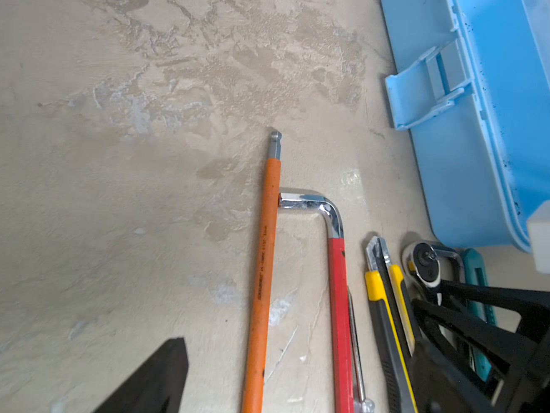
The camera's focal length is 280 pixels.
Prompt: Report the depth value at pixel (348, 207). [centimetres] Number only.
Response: 22.1

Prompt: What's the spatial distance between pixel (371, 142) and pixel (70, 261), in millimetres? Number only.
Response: 225

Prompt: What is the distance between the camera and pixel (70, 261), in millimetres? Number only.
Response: 160

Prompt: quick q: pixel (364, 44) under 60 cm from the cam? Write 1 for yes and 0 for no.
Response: 1

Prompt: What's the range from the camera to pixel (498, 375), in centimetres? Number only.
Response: 16.1

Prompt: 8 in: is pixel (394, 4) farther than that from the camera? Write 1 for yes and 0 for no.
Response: 1

